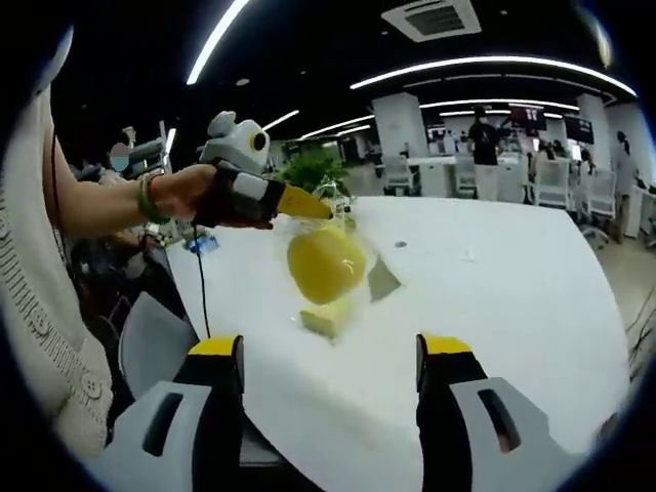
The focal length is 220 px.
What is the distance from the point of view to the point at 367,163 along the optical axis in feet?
17.279

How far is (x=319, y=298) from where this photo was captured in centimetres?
21.3

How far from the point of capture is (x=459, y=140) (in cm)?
438.7

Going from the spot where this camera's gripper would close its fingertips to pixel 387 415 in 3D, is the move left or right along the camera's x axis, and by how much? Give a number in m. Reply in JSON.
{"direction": "right", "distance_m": 0.066}

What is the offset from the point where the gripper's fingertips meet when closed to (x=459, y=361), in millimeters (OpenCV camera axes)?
(42, -7, -61)

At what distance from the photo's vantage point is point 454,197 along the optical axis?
2921 mm

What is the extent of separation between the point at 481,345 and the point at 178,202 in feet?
1.575

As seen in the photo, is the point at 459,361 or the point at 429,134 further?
the point at 429,134

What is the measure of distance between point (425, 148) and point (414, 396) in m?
5.899

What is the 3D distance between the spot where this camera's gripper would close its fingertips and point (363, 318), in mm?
298

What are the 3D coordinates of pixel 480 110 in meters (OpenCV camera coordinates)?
(1.908, -1.689, 1.852)

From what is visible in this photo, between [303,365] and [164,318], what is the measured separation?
35.2cm

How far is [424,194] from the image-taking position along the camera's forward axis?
3.058 m

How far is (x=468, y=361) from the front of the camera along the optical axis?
65 millimetres

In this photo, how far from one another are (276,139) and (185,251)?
16.091ft

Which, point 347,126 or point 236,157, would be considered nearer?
point 236,157

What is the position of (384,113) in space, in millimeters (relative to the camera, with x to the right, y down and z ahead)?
(1438, -3383, 4771)

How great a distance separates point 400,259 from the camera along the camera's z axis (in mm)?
577

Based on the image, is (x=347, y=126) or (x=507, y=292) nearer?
(x=507, y=292)

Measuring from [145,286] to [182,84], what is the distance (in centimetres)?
307.2

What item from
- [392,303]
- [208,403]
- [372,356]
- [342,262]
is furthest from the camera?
[392,303]

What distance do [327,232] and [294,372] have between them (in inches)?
10.17

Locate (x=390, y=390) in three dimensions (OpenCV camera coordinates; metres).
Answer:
(0.086, 0.209, 0.249)

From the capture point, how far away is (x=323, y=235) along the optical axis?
203 mm

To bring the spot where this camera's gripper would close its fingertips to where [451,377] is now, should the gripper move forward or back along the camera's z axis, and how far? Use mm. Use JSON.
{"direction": "back", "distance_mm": 69}

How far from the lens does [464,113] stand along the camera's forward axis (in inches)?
161.94

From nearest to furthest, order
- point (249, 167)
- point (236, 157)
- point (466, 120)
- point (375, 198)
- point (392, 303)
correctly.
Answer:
1. point (236, 157)
2. point (249, 167)
3. point (392, 303)
4. point (375, 198)
5. point (466, 120)
